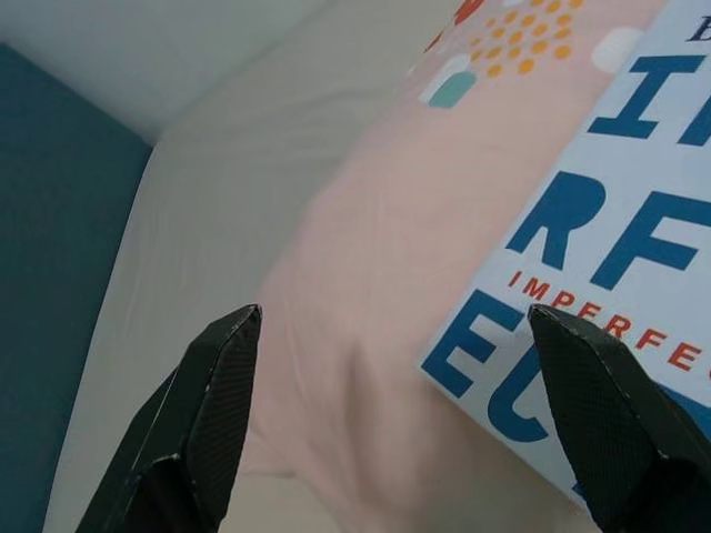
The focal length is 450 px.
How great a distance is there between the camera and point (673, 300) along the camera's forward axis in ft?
0.368

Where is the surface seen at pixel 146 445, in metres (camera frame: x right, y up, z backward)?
(-0.032, -0.028, -0.068)

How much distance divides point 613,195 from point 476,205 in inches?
1.89

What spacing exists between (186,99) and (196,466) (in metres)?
0.910

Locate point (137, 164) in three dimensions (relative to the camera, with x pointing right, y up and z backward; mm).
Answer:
(-441, 193, -901)

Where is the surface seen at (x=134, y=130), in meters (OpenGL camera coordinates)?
(-0.437, 0.257, -0.883)

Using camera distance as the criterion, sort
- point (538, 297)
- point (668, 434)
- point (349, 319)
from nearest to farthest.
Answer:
point (668, 434), point (538, 297), point (349, 319)

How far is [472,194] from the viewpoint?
0.172m

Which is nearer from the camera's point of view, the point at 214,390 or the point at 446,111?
the point at 214,390

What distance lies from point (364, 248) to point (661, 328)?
0.110m

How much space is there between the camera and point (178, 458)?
6.5 centimetres

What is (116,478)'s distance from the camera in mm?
66

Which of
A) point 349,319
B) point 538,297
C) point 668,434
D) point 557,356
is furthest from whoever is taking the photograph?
point 349,319

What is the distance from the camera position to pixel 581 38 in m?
0.175

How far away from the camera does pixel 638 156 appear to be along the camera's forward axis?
134 millimetres

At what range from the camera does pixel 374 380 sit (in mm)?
166

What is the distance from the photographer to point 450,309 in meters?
0.156

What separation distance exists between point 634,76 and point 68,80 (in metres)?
0.980

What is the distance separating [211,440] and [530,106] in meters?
0.164

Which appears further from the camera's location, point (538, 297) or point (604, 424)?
point (538, 297)

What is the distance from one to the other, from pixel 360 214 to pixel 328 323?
1.97 inches

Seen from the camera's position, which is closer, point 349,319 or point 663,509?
point 663,509

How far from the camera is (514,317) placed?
0.136 meters
